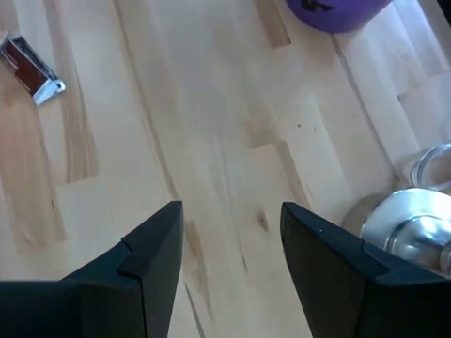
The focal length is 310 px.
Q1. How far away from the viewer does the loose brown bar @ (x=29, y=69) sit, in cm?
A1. 28.4 cm

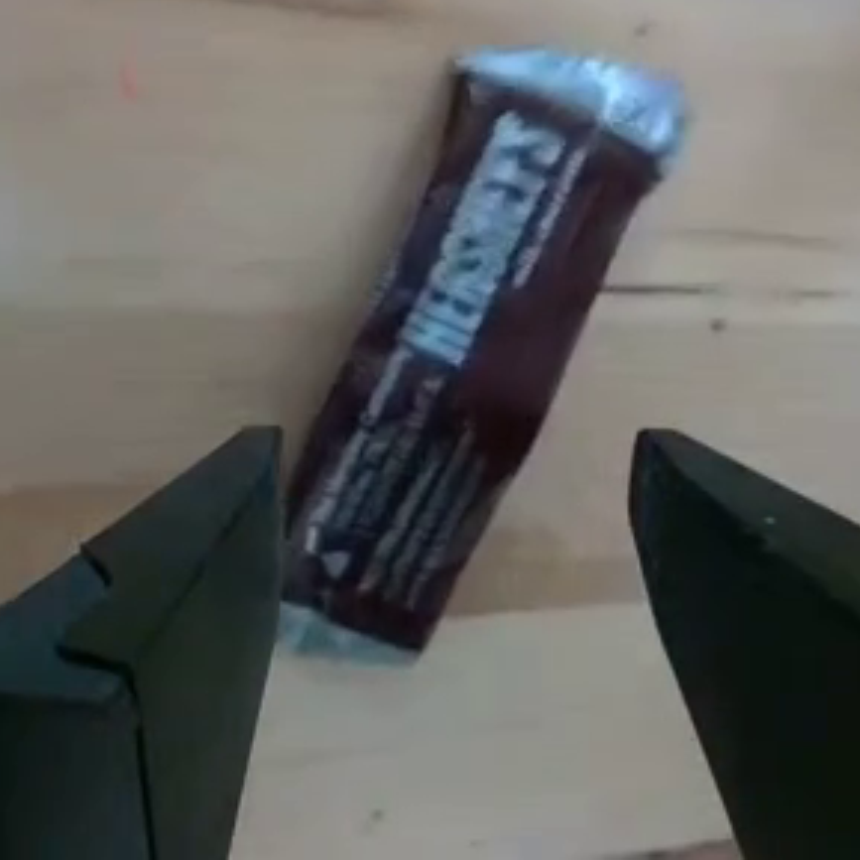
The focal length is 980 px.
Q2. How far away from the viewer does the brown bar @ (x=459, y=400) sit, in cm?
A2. 12.7 cm

